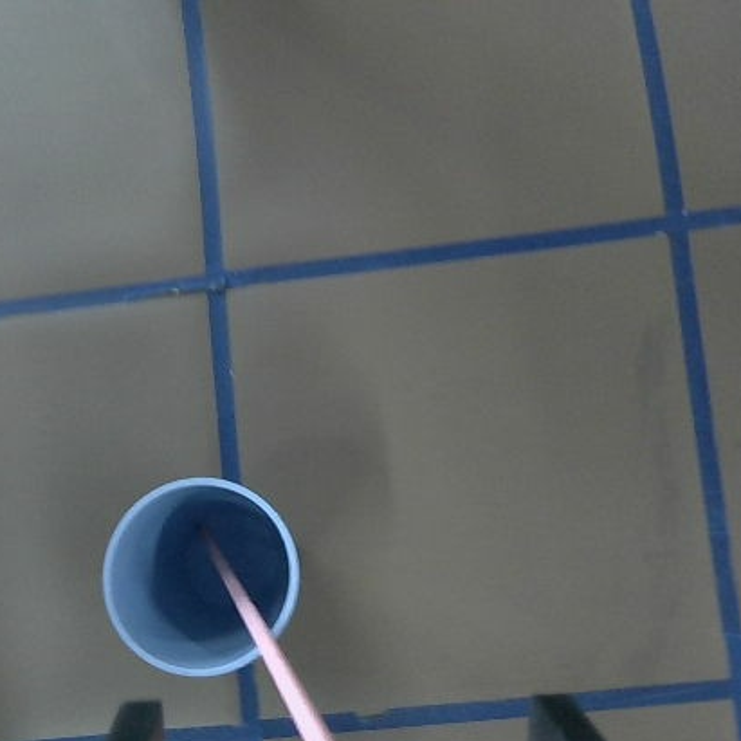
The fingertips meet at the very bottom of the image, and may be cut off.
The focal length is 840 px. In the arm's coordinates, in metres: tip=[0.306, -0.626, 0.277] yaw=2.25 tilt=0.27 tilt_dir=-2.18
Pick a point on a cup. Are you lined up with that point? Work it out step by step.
Cup: pixel (172, 608)
Spot straight below the gripper: (348, 621)
Offset right in the picture ≈ -0.084 m
Offset up in the picture ≈ 0.010 m
Picture right, in the arm's axes = (cos(yaw), sin(yaw)) = (cos(2.25), sin(2.25)) = (-0.628, 0.778)
Picture up, in the arm's axes = (-sin(yaw), cos(yaw)) = (-0.778, -0.628)
Move = offset right × picture right + offset up × picture up = -0.084 × (-0.628, 0.778) + 0.010 × (-0.778, -0.628) = (0.045, -0.072) m
Goal = tip + move = (0.306, -0.626) + (0.045, -0.072) = (0.351, -0.698) m
Distance to move = √(0.045² + (-0.072)²) = 0.085 m
Lined up (within 0.02 m)? 0.085 ≥ 0.02, so no
